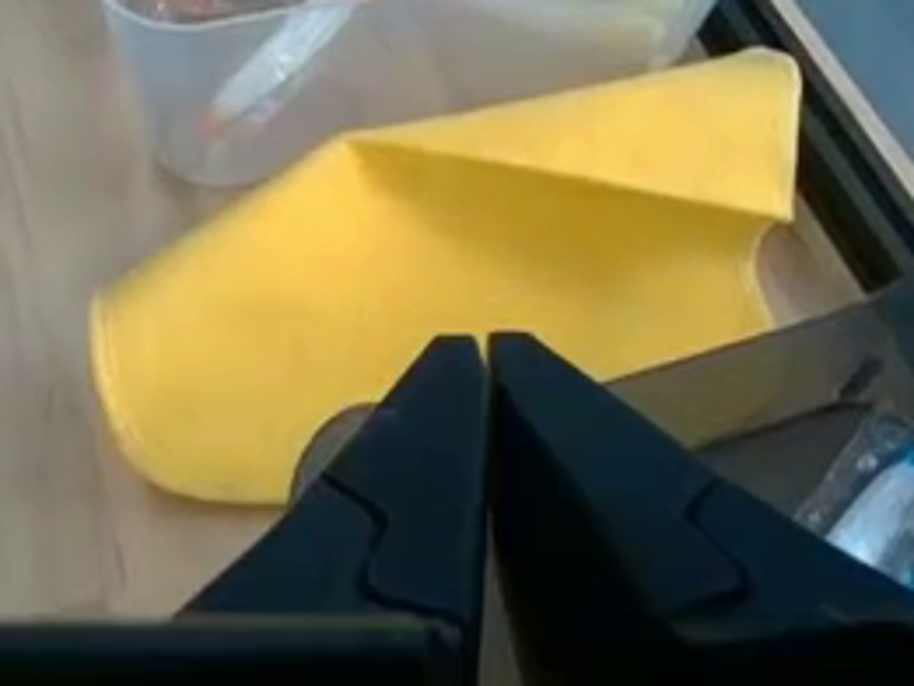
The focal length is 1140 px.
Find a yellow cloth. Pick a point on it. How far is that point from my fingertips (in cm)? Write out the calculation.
Where the fingertips would meet: at (498, 373), depth: about 10.9 cm
Yellow cloth: at (439, 264), depth: about 32.5 cm
Forward = object depth - fingertip depth = 32.5 - 10.9 = 21.6 cm
Right of the fingertips: about 0.4 cm
Down from the fingertips: about 0.6 cm
Total distance = sqrt(forward^2 + right^2 + down^2) = sqrt(21.6^2 + 0.4^2 + 0.6^2) = 21.6 cm
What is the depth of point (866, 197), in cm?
35.1
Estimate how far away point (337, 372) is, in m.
0.305
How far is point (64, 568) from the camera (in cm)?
28.2
